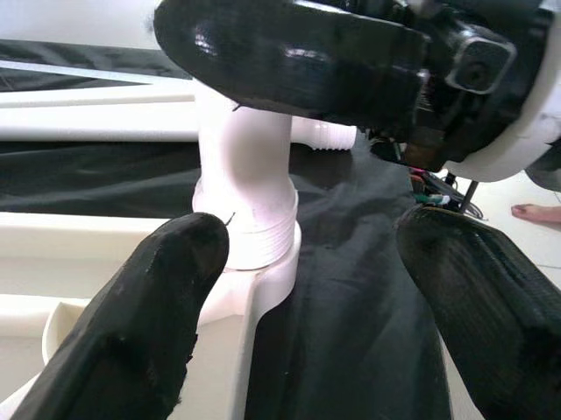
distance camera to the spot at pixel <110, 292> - 0.064m
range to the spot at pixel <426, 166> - 0.105m
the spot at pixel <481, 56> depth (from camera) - 0.076m
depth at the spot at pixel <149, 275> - 0.067m
